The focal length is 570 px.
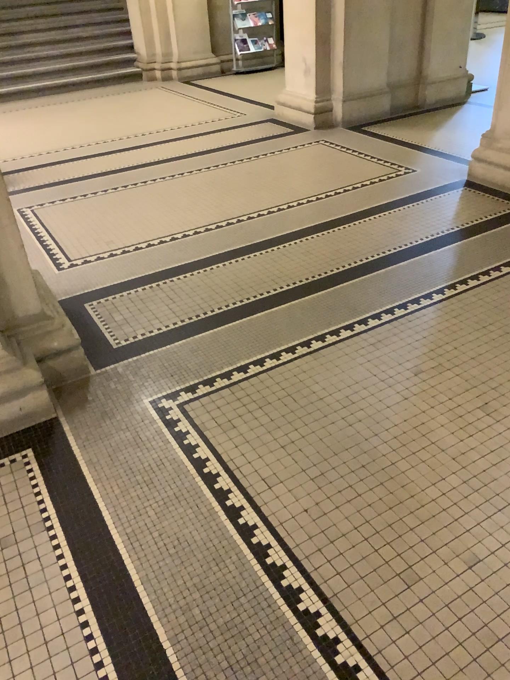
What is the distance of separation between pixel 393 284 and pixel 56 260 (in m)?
1.94

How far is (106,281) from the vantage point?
3090 millimetres

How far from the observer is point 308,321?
2.64 meters

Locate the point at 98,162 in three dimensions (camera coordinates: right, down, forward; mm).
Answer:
(-1334, -1463, 4879)

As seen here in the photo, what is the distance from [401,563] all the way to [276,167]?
363cm

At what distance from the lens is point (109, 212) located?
3.96 m

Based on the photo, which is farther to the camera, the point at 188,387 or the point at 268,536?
the point at 188,387

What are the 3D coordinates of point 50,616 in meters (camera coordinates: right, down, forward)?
(-0.53, 0.74, 1.49)

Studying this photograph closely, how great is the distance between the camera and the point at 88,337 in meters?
2.62

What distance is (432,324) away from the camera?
256cm

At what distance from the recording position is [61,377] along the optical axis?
7.52 feet

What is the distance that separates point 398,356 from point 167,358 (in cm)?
98

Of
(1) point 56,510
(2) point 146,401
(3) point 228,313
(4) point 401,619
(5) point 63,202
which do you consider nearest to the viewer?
(4) point 401,619

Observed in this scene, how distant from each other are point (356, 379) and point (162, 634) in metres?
1.19

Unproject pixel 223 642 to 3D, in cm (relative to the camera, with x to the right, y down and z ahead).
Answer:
(-8, 77, 140)

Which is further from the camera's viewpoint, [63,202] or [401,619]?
[63,202]

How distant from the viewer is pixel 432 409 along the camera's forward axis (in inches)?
81.8

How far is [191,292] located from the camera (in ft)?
9.66

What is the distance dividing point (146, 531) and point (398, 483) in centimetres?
79

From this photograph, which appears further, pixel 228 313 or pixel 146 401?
pixel 228 313

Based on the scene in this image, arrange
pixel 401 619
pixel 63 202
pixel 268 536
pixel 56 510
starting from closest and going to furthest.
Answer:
pixel 401 619 → pixel 268 536 → pixel 56 510 → pixel 63 202

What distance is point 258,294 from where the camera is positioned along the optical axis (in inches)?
113

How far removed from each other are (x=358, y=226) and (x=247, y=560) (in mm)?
2440
